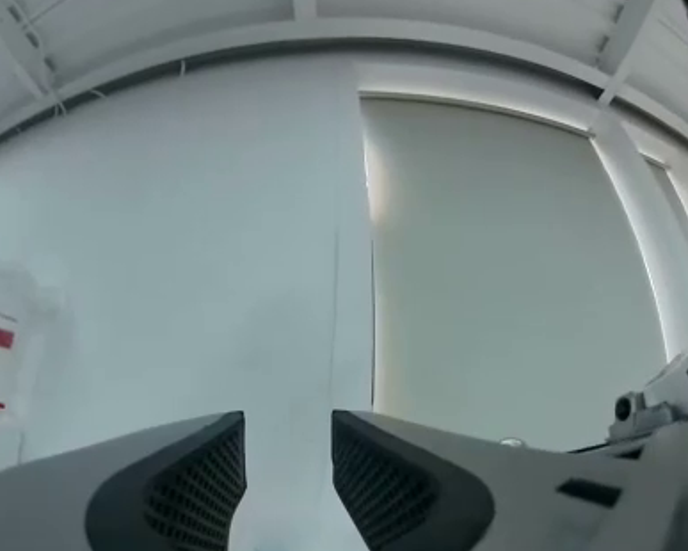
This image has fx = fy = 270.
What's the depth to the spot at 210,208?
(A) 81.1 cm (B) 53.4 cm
(A) 81.1 cm
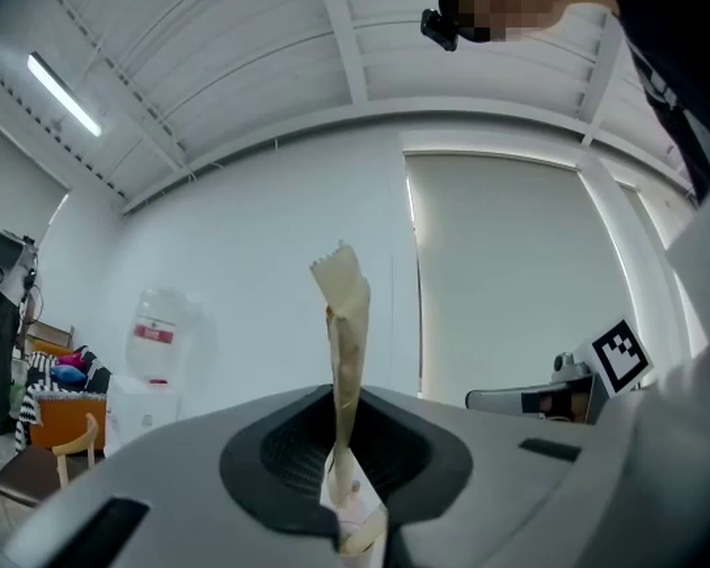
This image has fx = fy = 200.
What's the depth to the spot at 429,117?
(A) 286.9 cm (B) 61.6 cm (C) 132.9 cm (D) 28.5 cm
(C) 132.9 cm
